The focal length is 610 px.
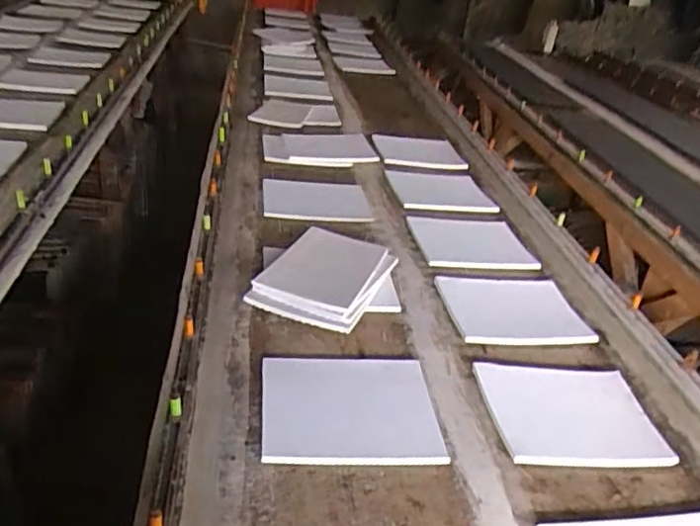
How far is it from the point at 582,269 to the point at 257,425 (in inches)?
32.17

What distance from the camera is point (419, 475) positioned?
85.2cm

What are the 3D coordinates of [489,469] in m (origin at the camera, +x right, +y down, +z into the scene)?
(0.202, 0.297, 0.881)

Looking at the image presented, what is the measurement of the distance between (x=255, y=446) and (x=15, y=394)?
0.815 meters

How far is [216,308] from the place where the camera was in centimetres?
113.2

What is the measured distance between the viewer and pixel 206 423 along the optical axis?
89.4 centimetres

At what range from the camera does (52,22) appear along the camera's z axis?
7.388 feet

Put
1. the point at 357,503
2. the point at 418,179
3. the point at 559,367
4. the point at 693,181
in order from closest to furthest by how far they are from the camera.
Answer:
1. the point at 357,503
2. the point at 559,367
3. the point at 418,179
4. the point at 693,181

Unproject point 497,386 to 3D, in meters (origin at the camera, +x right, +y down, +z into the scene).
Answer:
(0.250, 0.208, 1.031)

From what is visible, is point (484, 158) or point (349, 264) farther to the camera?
point (484, 158)

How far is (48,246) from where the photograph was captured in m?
1.838

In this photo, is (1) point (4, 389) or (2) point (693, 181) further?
(2) point (693, 181)

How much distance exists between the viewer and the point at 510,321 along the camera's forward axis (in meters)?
1.174

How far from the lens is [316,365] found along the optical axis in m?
1.013

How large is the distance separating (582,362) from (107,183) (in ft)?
5.560

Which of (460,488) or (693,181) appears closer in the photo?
(460,488)

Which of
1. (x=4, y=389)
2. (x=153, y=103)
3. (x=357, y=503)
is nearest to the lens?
(x=357, y=503)

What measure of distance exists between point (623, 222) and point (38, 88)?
1.735 metres

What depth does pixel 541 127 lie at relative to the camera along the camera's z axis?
2.219 m

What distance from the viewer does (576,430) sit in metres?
0.950

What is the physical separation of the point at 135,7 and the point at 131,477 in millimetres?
1967

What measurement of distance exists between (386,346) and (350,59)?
5.578 feet

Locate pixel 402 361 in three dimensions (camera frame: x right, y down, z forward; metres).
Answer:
(0.090, 0.168, 1.041)
